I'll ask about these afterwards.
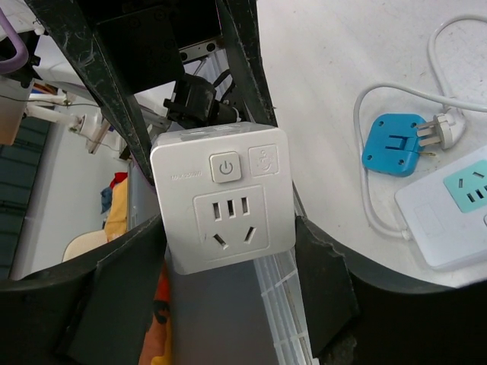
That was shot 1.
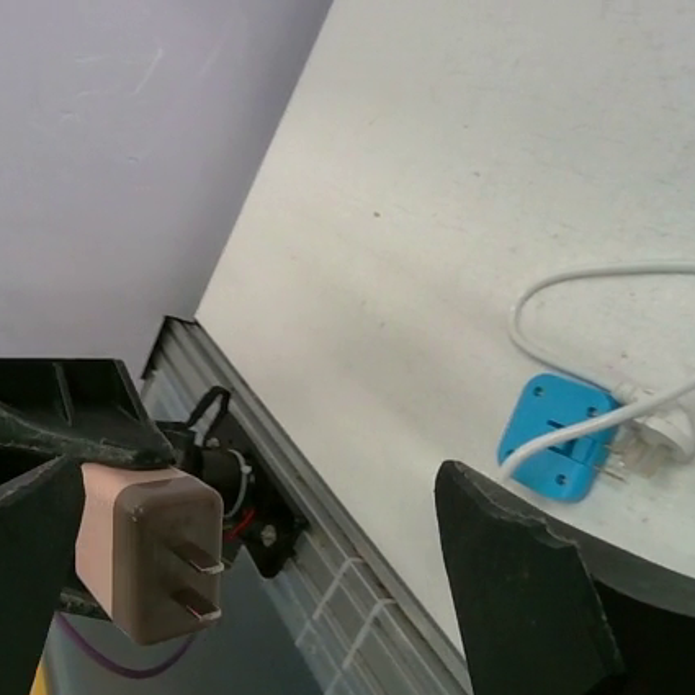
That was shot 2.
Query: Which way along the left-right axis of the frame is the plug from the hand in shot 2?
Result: left
